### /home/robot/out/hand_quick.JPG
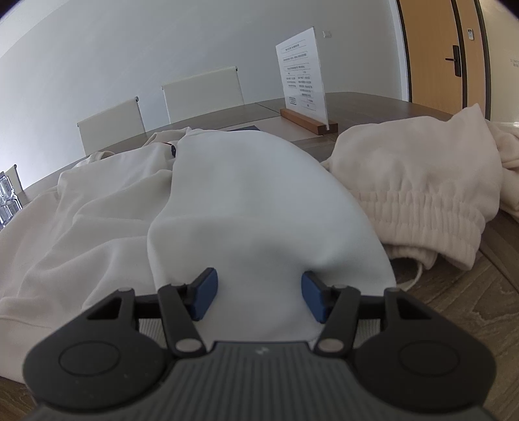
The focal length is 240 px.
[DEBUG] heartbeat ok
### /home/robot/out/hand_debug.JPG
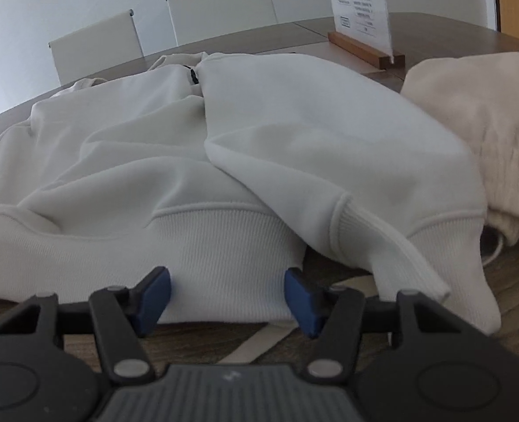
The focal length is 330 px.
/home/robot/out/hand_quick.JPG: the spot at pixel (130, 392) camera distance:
3.7 cm
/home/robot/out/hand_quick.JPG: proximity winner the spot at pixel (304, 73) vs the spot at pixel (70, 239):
The spot at pixel (70, 239)
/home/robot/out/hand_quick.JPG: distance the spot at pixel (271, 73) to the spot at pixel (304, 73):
203.7 cm
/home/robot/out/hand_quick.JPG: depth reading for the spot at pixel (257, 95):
221.0 cm
